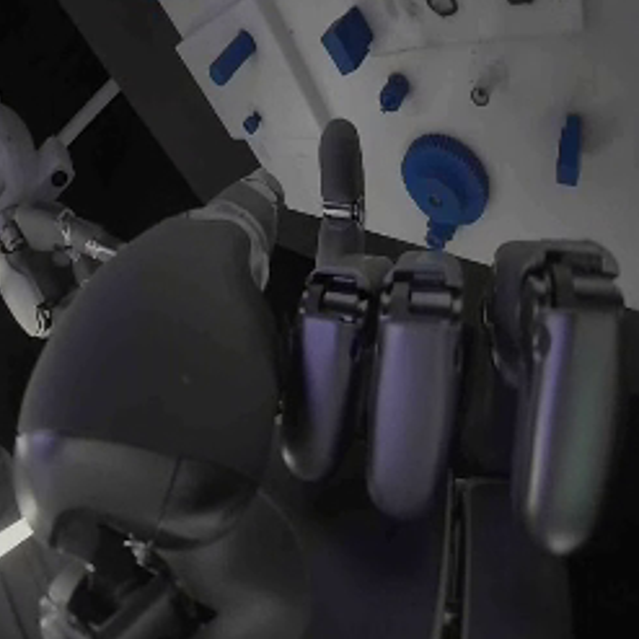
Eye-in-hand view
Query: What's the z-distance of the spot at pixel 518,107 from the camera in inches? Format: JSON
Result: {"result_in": 6.3}
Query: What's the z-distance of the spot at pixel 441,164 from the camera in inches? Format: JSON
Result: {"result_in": 8.2}
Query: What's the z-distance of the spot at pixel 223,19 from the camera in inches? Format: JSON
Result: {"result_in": 8.7}
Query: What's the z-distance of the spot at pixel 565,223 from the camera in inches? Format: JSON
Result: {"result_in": 7.4}
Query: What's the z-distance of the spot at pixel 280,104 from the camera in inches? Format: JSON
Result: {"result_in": 10.4}
